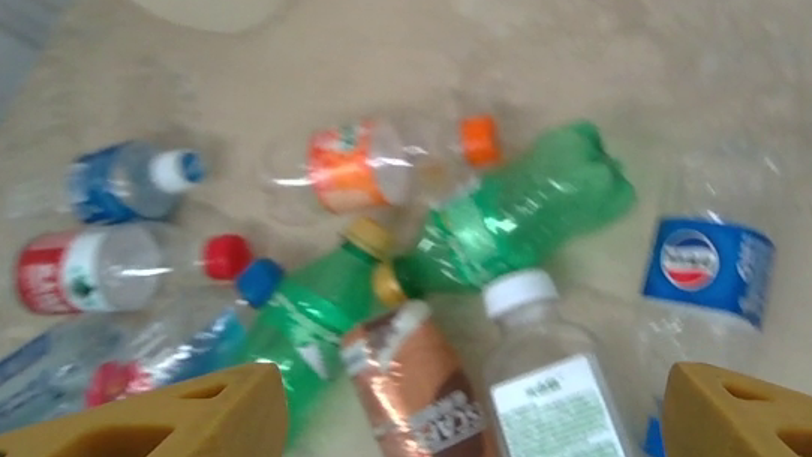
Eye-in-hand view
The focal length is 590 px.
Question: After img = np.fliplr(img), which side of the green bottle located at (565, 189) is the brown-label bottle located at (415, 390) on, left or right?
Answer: Right.

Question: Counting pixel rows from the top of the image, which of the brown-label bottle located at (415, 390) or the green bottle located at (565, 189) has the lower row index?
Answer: The green bottle.

